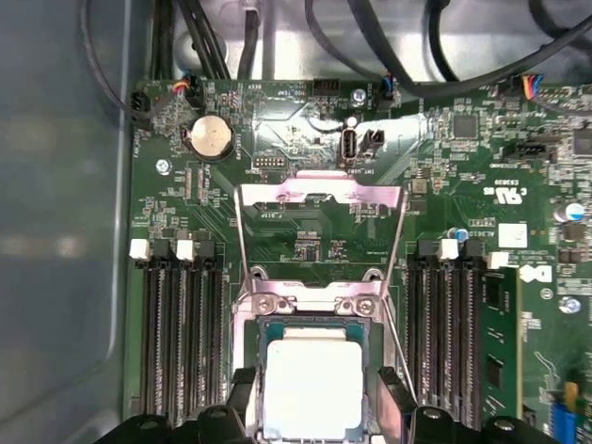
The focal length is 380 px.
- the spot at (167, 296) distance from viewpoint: 17.5 centimetres
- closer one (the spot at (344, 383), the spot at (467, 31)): the spot at (344, 383)
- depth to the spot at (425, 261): 16.5 centimetres
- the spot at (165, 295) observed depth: 17.5 centimetres
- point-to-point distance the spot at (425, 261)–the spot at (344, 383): 6.6 centimetres
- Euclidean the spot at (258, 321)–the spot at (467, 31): 18.5 centimetres
